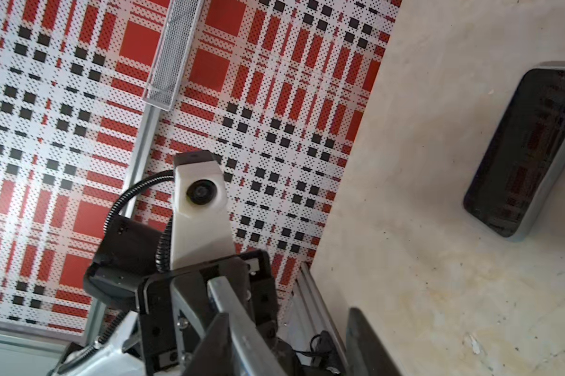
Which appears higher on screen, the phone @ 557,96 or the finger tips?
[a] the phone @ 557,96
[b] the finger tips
a
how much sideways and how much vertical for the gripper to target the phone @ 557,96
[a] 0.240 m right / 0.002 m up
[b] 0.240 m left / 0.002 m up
a
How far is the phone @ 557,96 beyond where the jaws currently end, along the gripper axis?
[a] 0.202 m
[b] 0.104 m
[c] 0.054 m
a
